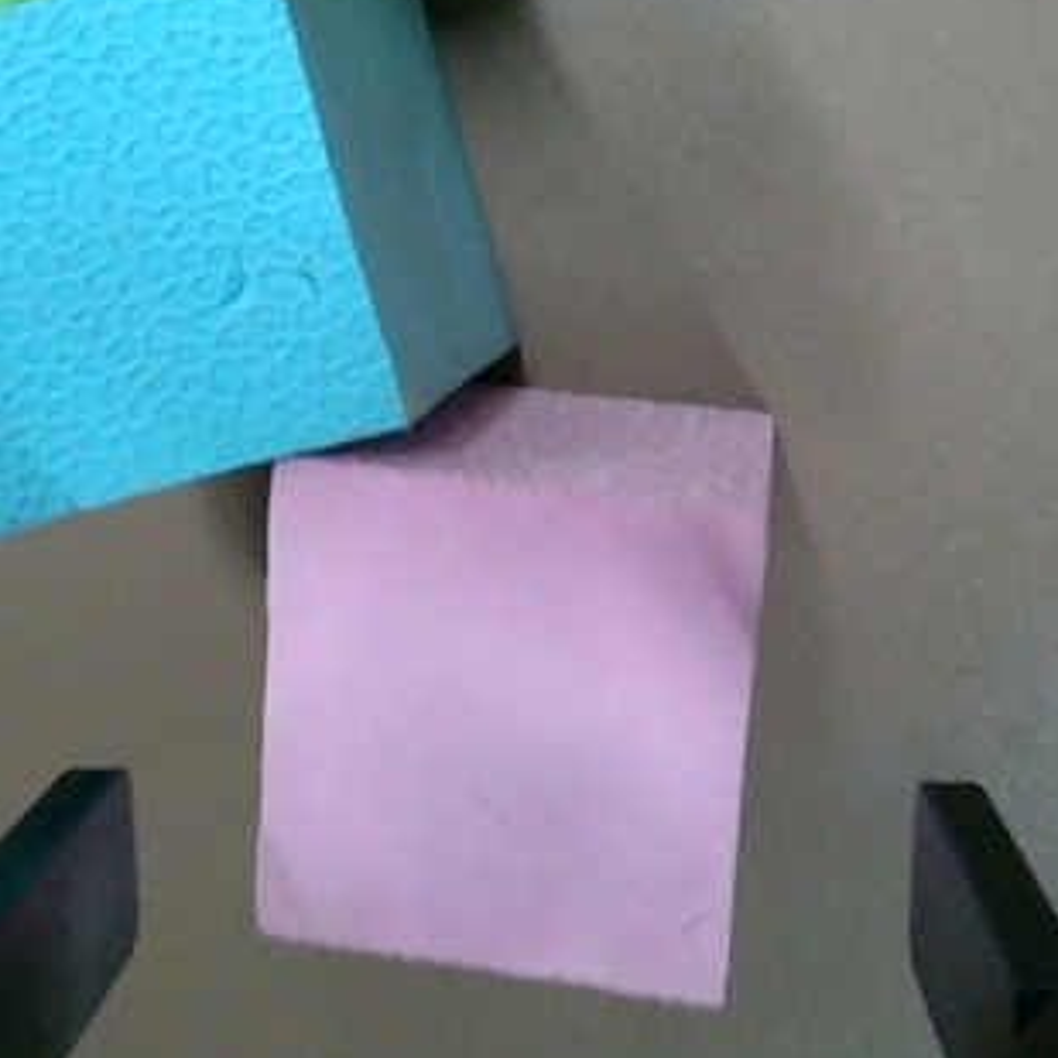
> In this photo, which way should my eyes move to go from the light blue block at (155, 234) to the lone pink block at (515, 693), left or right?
right
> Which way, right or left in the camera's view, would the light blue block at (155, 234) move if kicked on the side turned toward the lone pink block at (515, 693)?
left
